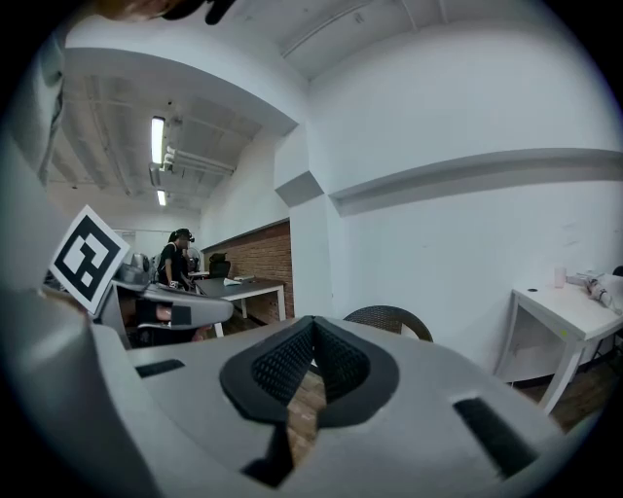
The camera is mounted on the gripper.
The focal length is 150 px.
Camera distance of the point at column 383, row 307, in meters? Roughly 0.856 m.
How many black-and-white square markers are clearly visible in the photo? Just one.
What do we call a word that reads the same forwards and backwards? It is called a palindrome.
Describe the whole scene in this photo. A fisheye view shows a room with white walls, a white ceiling with lit lamps, and a section of exposed brick. A grey gripper with black textured pads fills the foreground, with a black-and-white marker to its left. A person in dark clothing is in the background near a table, and a white table with items on it is at the right.
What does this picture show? It shows a wide-angle view from a grey gripper in a white-walled room with tables and a person in the background.
